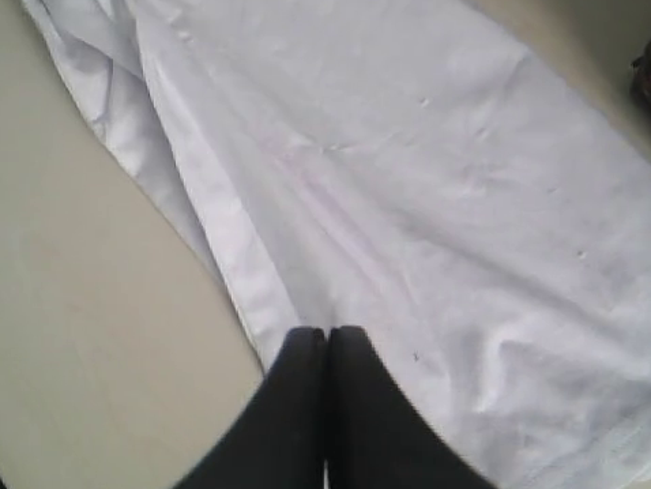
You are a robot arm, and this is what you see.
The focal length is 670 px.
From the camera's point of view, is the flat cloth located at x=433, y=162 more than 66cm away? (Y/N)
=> N
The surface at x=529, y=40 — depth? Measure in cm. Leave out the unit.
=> 34.0
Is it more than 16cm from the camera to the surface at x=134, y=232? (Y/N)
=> Y
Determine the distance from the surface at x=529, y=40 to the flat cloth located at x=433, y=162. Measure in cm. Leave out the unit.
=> 8.2
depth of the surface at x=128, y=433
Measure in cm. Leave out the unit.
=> 33.3
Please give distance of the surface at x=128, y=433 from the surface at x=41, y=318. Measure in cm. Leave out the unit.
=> 7.4
